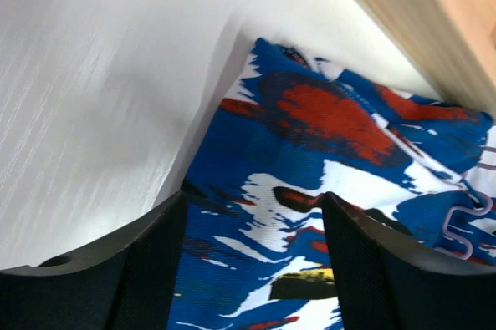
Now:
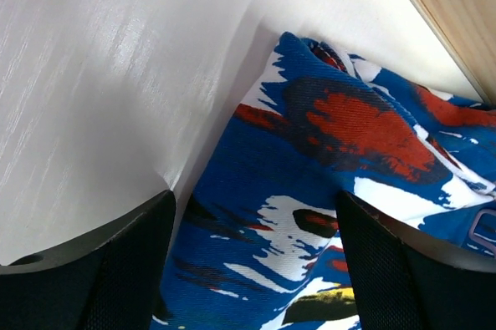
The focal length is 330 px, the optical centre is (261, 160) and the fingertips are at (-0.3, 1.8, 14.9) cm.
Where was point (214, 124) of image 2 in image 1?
[203, 116]
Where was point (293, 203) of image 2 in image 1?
[272, 180]
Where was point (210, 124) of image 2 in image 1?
[200, 116]
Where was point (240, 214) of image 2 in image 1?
[227, 190]
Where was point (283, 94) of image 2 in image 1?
[259, 87]
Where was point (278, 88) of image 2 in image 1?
[254, 82]
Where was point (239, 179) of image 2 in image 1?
[225, 160]
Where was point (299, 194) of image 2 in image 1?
[276, 171]
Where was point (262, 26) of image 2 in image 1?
[240, 35]
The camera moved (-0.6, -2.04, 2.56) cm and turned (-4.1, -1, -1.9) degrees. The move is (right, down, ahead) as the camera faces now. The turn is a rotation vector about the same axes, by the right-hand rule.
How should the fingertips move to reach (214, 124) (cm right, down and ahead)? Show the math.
Match in image 1: (203, 116)
Lens distortion: small
With the camera's turn undone = (203, 116) rotated by (4.1, 1, 1.9) degrees = (210, 90)
Shift in y = 90 − 124 = -34 px
Pixels from centre = 90 − 160 = -70 px
Depth = (focal length × move down − pixels from centre × move ahead) ÷ shift = (330 × (-2.04) − (-70) × 2.56) ÷ (-34) = (-673.2 − (-179.2)) ÷ (-34) = -494 ÷ (-34) = 14.5 cm
Right of the camera = (x − centre x) × depth ÷ focal length = (214 − 261) × 14.5 ÷ 330 = -2.1 cm
Down from the camera = (y − centre y) × depth ÷ focal length = (124 − 160) × 14.5 ÷ 330 = -1.6 cm
From the fingertips = (right, down, depth) − fingertips = (-2.1, -1.6, 14.5) − (-0.3, 1.8, 14.9) = (-1.8, -3.4, -0.4) cm
Between the fingers? no
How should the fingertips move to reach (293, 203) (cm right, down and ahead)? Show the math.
Match in image 1: (272, 180)
Lens distortion: small
With the camera's turn undone = (272, 180) rotated by (4.1, 1, 1.9) degrees = (277, 157)
Shift in y = 157 − 203 = -46 px
Pixels from centre = 157 − 160 = -3 px
Depth = (focal length × move down − pixels from centre × move ahead) ÷ shift = (330 × (-2.04) − (-3) × 2.56) ÷ (-46) = (-673.2 − (-7.68)) ÷ (-46) = -665.52 ÷ (-46) = 14.5 cm
Right of the camera = (x − centre x) × depth ÷ focal length = (293 − 261) × 14.5 ÷ 330 = 1.4 cm
Down from the camera = (y − centre y) × depth ÷ focal length = (203 − 160) × 14.5 ÷ 330 = 1.9 cm
From the fingertips = (right, down, depth) − fingertips = (1.4, 1.9, 14.5) − (-0.3, 1.8, 14.9) = (1.7, 0.1, -0.4) cm
Between the fingers? yes
